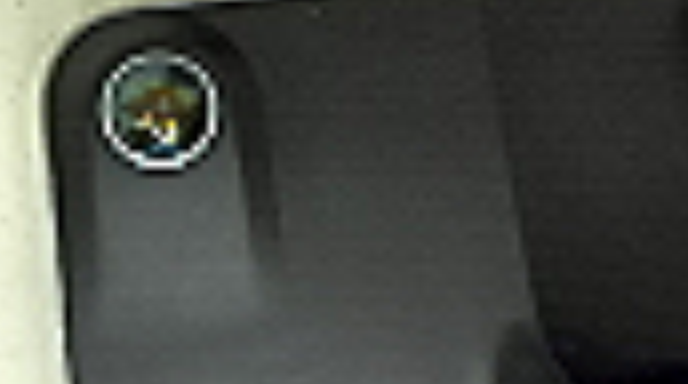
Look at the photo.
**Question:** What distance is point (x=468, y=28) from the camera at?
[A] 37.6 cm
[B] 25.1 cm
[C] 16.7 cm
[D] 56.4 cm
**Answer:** [A] 37.6 cm

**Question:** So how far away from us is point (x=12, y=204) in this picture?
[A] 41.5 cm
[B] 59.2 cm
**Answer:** [B] 59.2 cm

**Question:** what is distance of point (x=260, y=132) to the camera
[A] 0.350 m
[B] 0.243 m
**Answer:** [A] 0.350 m

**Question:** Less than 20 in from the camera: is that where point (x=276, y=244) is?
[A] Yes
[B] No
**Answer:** [A] Yes

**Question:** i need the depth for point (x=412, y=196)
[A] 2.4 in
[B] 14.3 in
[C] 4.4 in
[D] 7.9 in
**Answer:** [B] 14.3 in

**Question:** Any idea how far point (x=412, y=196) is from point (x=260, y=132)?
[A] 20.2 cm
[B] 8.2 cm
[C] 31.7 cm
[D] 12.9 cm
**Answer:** [B] 8.2 cm

